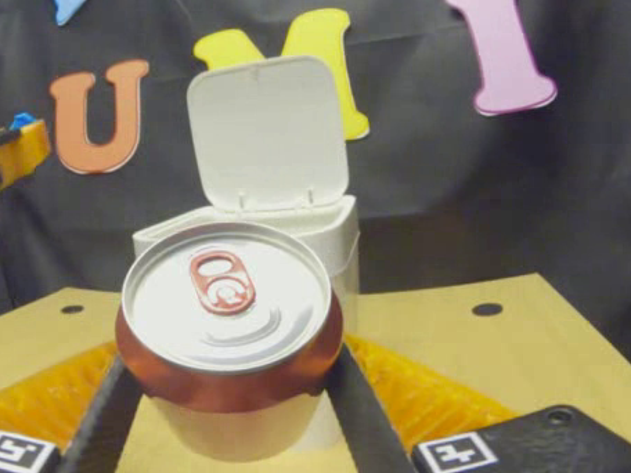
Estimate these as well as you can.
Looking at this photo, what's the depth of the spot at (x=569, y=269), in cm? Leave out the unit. 81.4
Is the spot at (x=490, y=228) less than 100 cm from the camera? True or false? True.
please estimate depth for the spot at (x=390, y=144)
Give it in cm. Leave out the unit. 82.2
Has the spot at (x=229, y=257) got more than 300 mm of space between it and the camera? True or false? False.
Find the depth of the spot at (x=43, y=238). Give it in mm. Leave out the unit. 1050
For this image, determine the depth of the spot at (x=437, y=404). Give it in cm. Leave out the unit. 10.5
